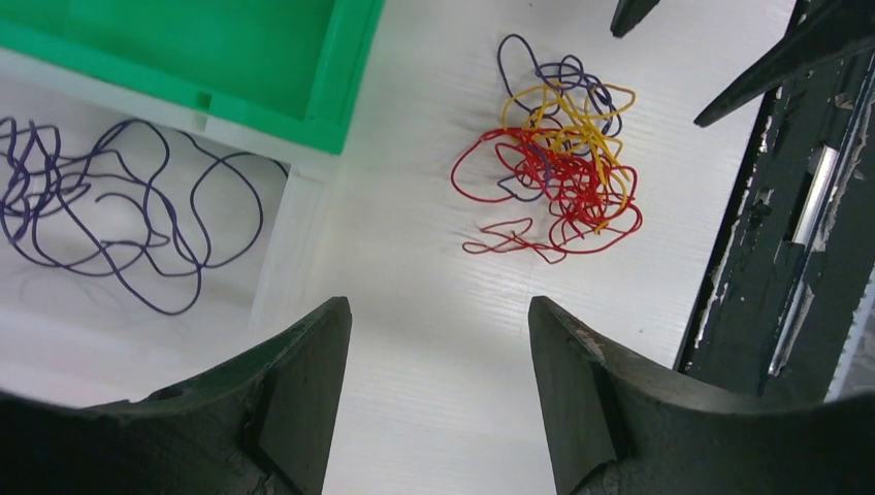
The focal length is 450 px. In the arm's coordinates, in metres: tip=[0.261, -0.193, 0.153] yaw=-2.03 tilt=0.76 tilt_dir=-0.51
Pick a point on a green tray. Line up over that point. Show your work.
Green tray: at (258, 52)
Going straight down, the gripper lands at: (428, 249)
Gap right in the picture ≈ -0.103 m
Gap up in the picture ≈ 0.122 m
Picture right, in the arm's axes = (cos(yaw), sin(yaw)) = (cos(-2.03), sin(-2.03)) = (-0.443, -0.896)
Picture up, in the arm's axes = (-sin(yaw), cos(yaw)) = (0.896, -0.443)
Move = gap right * picture right + gap up * picture up = -0.103 * (-0.443, -0.896) + 0.122 * (0.896, -0.443) = (0.155, 0.038) m
New position = tip + move = (0.261, -0.193) + (0.155, 0.038) = (0.416, -0.155) m
Distance to move = sqrt(0.155^2 + 0.038^2) = 0.160 m
Lined up before moving (within 0.02 m)? 0.160 >= 0.02, so no
